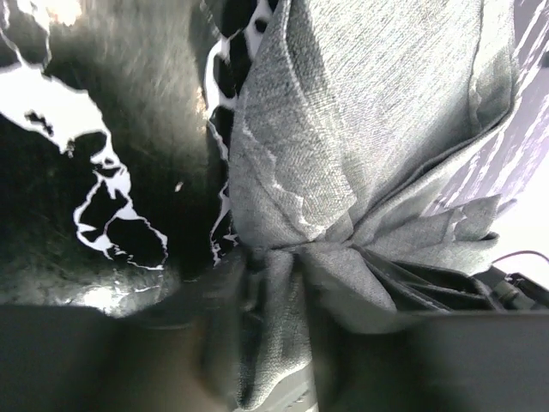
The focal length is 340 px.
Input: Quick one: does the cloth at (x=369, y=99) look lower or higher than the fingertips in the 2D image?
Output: higher
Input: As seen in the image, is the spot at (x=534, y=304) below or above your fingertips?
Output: below
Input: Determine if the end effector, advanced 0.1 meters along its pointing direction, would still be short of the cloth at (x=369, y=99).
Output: no
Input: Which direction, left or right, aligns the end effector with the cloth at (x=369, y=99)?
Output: right
